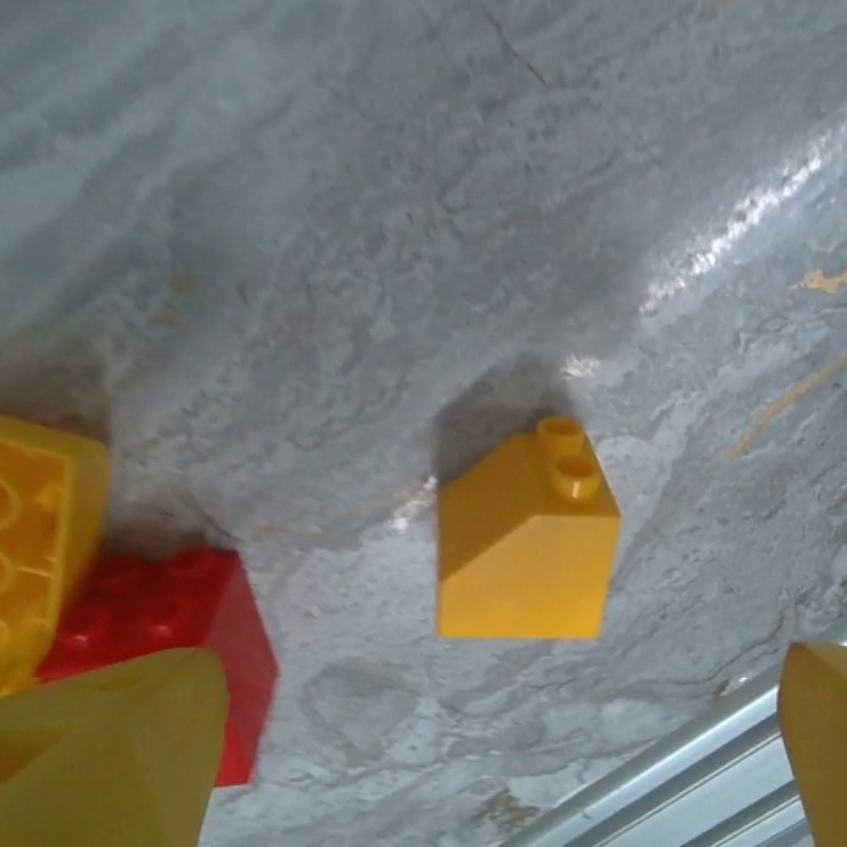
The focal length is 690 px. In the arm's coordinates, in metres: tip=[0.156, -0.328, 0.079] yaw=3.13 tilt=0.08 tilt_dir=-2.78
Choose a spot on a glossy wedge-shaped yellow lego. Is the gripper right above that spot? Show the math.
Glossy wedge-shaped yellow lego: at (526, 547)
Spot straight below the gripper: (485, 540)
Gap right in the image ~ 0.008 m
Gap up in the image ~ -0.001 m
Image right, in the arm's axes = (cos(yaw), sin(yaw)) = (cos(3.13), sin(3.13)) = (-1.000, 0.012)
Image up, in the arm's axes = (-sin(yaw), cos(yaw)) = (-0.012, -1.000)
Move = gap right * image right + gap up * image up = 0.008 * (-1.000, 0.012) + (-0.001) * (-0.012, -1.000) = (-0.008, 0.001) m
Goal = tip + move = (0.156, -0.328) + (-0.008, 0.001) = (0.148, -0.327) m
Distance to move = sqrt((-0.008)**2 + 0.001**2) = 0.008 m
Lined up (within 0.02 m)? 0.008 < 0.02, so yes
